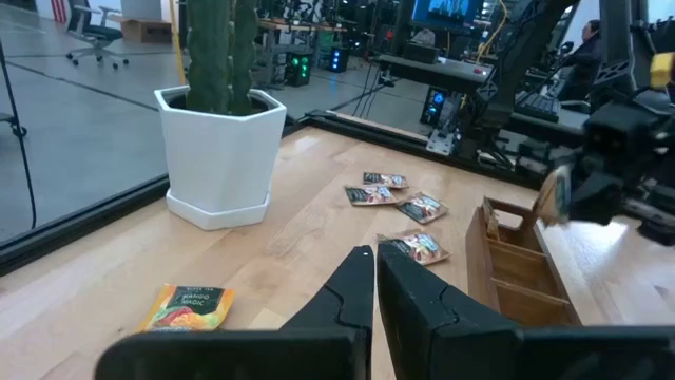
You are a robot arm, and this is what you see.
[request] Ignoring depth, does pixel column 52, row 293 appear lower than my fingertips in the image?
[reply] yes
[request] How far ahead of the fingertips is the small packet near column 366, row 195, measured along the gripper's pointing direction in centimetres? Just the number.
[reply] 40.9
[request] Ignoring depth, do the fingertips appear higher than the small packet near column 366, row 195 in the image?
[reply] no
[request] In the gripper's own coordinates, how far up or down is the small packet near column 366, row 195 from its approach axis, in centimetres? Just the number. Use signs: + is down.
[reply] 13.2
